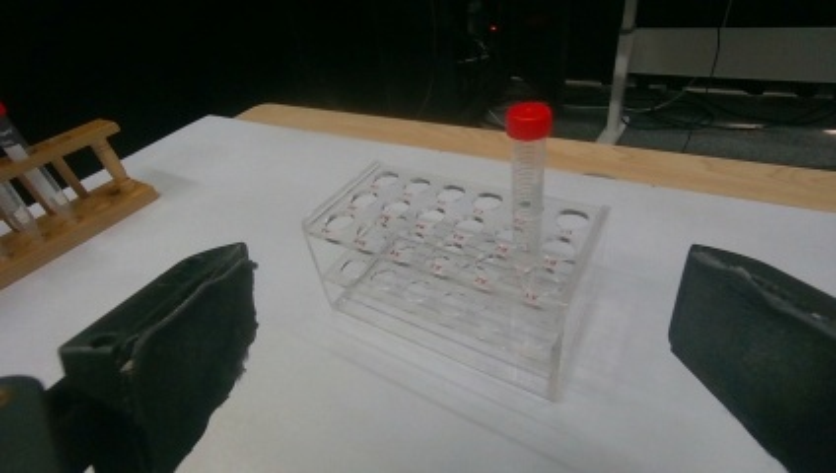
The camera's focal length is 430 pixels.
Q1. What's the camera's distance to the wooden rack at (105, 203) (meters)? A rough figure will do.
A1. 0.43m.

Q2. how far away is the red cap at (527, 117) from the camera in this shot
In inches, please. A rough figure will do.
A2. 8in.

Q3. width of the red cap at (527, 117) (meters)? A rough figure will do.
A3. 0.02m.

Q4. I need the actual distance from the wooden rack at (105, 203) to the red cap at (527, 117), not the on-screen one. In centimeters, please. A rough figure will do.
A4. 44cm.

